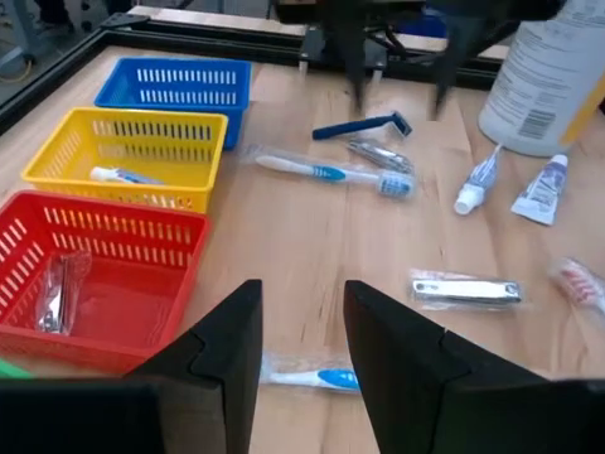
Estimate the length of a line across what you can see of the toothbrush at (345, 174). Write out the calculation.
Real span ≈ 16.0 cm
Edge pixels: (256, 157), (412, 188)
Span in pixels = sqrt((412 - 256)^2 + (188 - 157)^2) = 159 px
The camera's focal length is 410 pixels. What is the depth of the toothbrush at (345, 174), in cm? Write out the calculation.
Distance = focal length * real span / span in pixels = 410 * 16.0 / 159 = 41.3 cm
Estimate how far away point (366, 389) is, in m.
0.089
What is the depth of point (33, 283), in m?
0.312
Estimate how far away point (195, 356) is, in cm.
6.6
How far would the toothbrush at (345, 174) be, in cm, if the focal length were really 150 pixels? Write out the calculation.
Distance = focal length * real span / span in pixels = 150 * 16.0 / 159 = 15.1 cm
